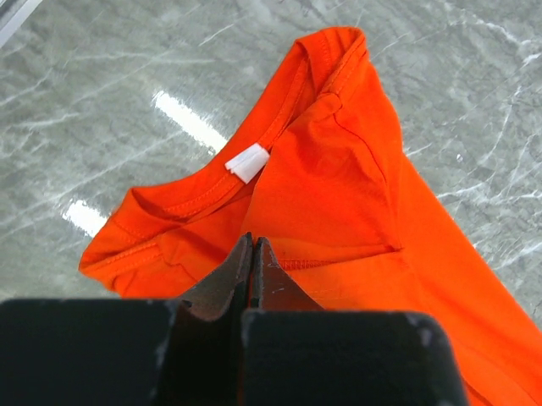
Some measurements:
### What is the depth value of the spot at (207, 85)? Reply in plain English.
Close to 0.246 m.

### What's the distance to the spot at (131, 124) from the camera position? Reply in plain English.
Estimated at 0.237 m.

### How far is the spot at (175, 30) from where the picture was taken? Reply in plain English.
Maybe 0.238 m.

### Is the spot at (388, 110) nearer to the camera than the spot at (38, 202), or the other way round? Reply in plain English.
The spot at (38, 202) is nearer.

